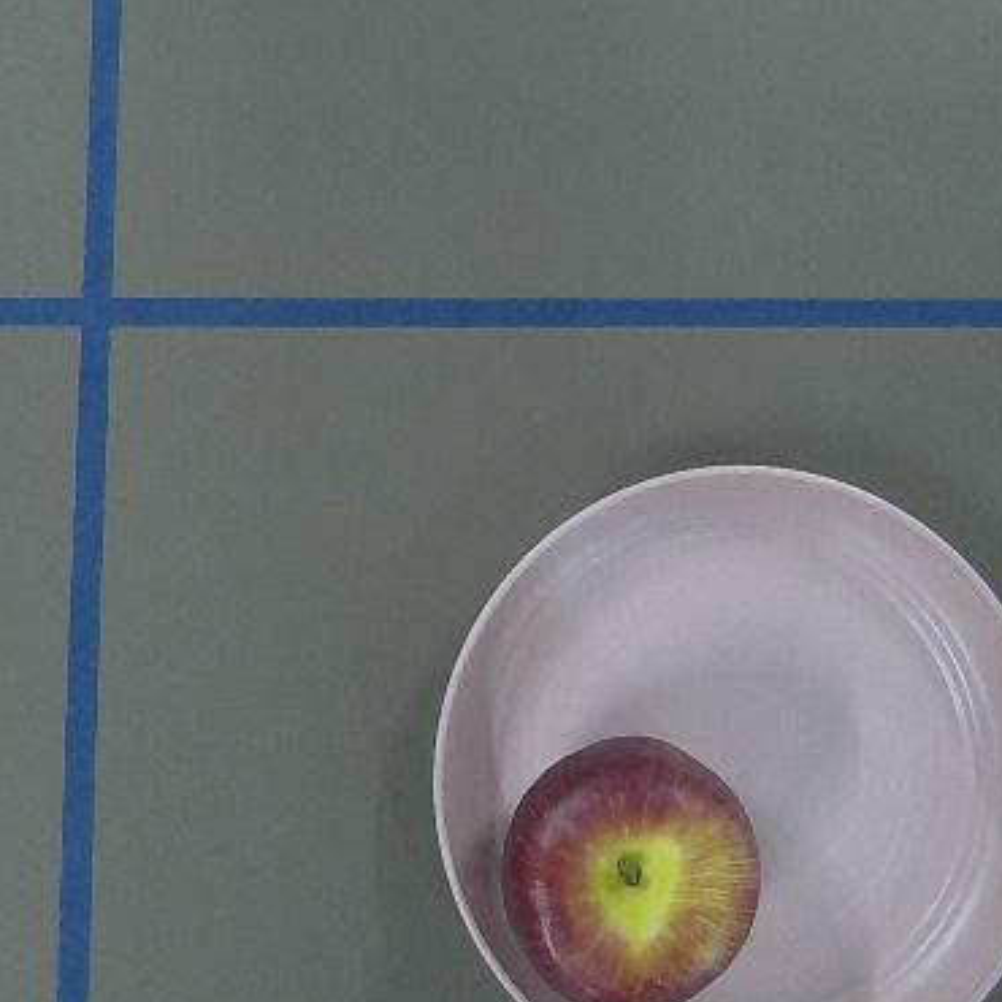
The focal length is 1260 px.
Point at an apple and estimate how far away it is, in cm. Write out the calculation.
Pixel: (632, 870)
Endpoints: (536, 782), (721, 968)
Span in pixels = √((721 − 536)² + (968 − 782)²) = 262 px
Physical span ≈ 7.3 cm
Depth = focal length × physical span ÷ span in pixels = 1260 × 7.3 ÷ 262 = 35.1 cm
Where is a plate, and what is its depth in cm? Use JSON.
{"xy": [765, 618], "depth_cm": 42.8}
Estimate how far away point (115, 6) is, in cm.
45.1
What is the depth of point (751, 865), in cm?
35.8
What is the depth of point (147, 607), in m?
0.426
